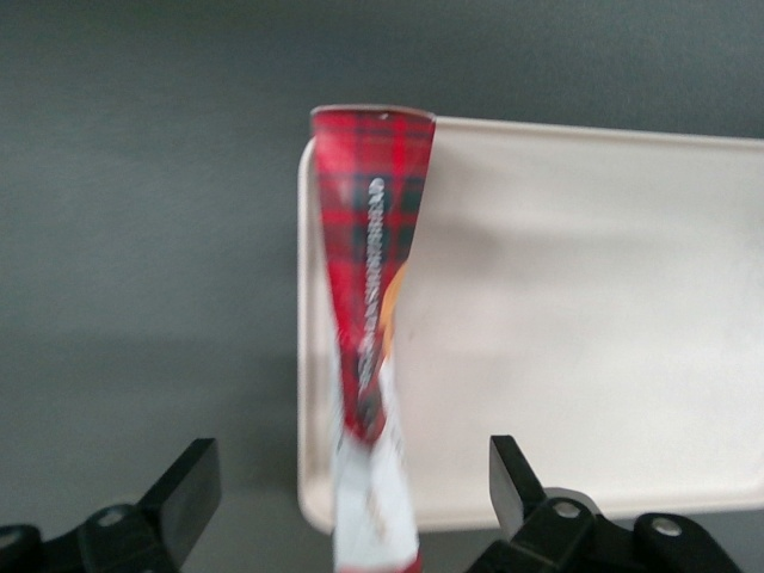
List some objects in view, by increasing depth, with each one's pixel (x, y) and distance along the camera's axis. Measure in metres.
1. red plaid snack packet: [371, 164], 0.148 m
2. white rectangular tray: [592, 299], 0.300 m

